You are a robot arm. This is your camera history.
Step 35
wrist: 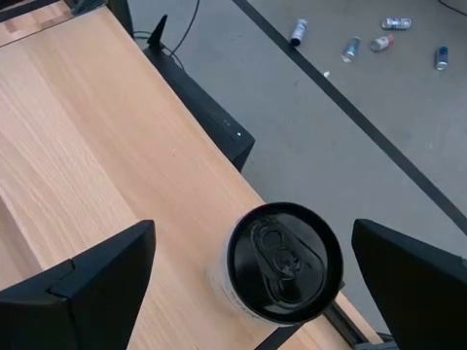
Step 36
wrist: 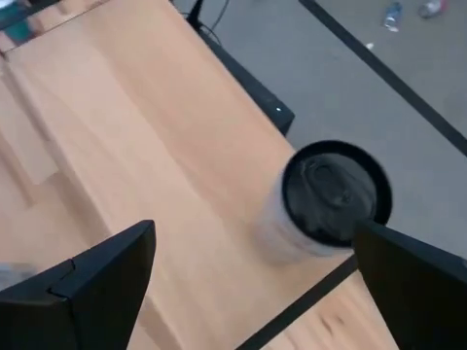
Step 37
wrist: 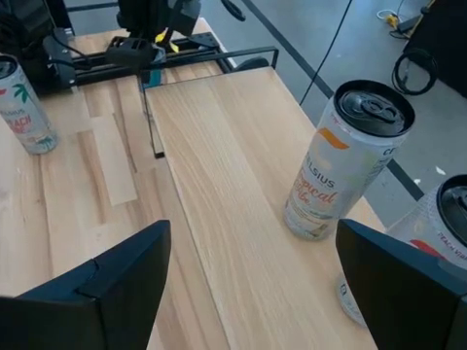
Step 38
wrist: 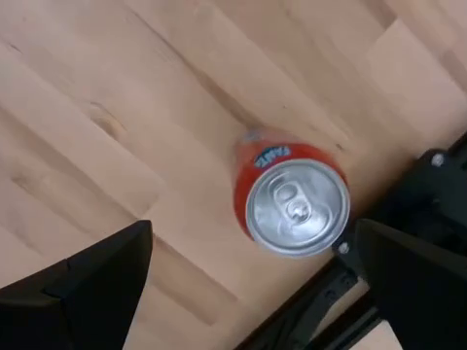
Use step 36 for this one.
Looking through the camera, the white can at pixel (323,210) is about 152 mm away.
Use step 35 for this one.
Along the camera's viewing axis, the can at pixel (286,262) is 145 mm out.
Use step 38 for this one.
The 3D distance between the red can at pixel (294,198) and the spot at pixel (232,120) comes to 130 mm.
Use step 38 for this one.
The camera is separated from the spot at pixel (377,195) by 287 mm.
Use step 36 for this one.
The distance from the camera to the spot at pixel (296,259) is 226 mm.
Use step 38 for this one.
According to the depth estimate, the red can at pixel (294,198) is 157 mm from the camera.
